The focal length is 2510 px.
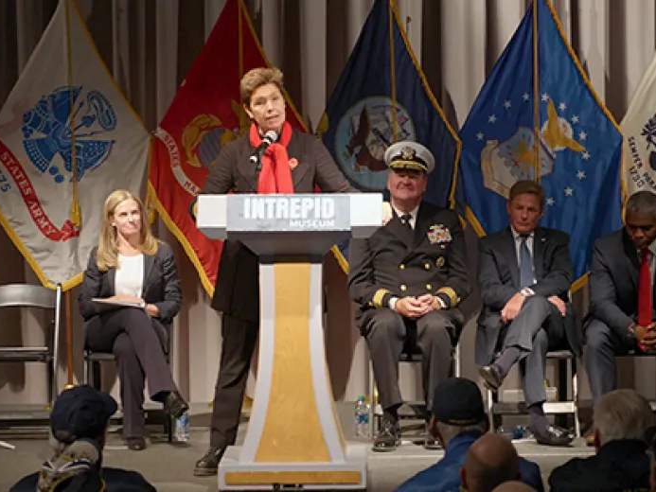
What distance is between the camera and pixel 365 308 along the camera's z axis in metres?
11.6

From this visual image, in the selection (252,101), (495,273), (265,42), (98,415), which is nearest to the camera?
(98,415)

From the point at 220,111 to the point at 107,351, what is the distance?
2051 millimetres

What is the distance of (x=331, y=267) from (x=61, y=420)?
8110 millimetres

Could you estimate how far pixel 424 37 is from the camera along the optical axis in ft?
46.1

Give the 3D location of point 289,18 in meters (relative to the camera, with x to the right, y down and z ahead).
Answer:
(-0.22, -1.28, 14.12)

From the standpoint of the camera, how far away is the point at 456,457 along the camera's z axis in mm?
6561

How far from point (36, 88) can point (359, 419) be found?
2747 millimetres

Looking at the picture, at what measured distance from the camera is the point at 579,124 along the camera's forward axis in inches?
517

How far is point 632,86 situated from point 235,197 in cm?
597

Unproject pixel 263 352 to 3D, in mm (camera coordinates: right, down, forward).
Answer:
(-222, 367, 8630)

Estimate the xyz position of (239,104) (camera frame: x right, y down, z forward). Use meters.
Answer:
(-0.47, -0.75, 13.35)

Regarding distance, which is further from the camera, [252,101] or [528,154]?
[528,154]

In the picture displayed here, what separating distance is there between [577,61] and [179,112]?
83.7 inches

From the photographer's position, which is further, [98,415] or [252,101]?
[252,101]

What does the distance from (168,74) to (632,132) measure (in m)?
2.69

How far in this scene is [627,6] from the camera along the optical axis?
14.0 meters

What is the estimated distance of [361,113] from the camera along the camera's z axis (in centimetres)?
1330

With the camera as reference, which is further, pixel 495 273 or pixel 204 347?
pixel 204 347

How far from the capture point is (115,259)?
39.9 feet

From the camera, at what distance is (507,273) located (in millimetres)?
11882

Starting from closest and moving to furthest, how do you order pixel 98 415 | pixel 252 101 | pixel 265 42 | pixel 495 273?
pixel 98 415
pixel 252 101
pixel 495 273
pixel 265 42

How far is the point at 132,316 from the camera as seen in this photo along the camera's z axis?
459 inches
